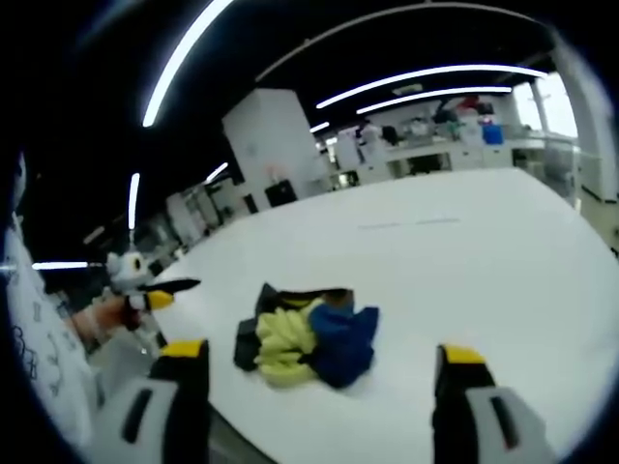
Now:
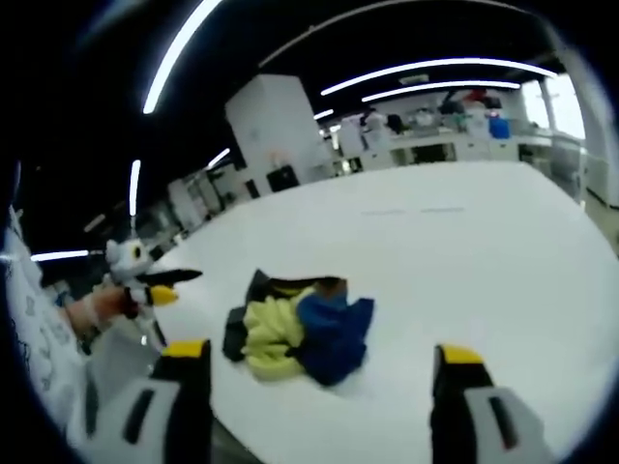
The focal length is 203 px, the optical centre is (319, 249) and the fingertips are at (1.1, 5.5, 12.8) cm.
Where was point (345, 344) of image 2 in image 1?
[354, 349]
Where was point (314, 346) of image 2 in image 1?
[325, 352]
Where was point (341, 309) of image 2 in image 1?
[350, 318]
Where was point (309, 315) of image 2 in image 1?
[320, 324]
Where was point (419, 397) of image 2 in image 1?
[421, 398]
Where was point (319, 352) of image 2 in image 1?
[330, 357]
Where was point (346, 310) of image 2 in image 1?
[354, 318]
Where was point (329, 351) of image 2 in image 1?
[339, 356]
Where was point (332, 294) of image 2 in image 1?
[340, 304]
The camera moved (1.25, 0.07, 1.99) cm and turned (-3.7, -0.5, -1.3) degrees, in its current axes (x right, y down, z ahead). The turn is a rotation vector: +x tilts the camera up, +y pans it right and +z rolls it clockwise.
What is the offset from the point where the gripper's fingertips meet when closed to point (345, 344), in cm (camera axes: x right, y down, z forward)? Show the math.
Match in image 1: (354, 349)
Lens distortion: too large to triangulate
Depth ≈ 19.0 cm
Right of the camera ≈ 2.7 cm
Down from the camera ≈ 9.7 cm
From the fingertips = (right, down, depth) − fingertips = (2.7, 9.7, 19.0) − (1.1, 5.5, 12.8) = (1.6, 4.2, 6.2) cm
Is that point where the fingertips would close? no
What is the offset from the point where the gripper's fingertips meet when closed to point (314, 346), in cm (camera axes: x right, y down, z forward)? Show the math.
Match in image 1: (325, 352)
Lens distortion: too large to triangulate
Depth ≈ 19.4 cm
Right of the camera ≈ -0.5 cm
Down from the camera ≈ 10.1 cm
From the fingertips = (right, down, depth) − fingertips = (-0.5, 10.1, 19.4) − (1.1, 5.5, 12.8) = (-1.6, 4.6, 6.6) cm
Is that point where the fingertips would close? no
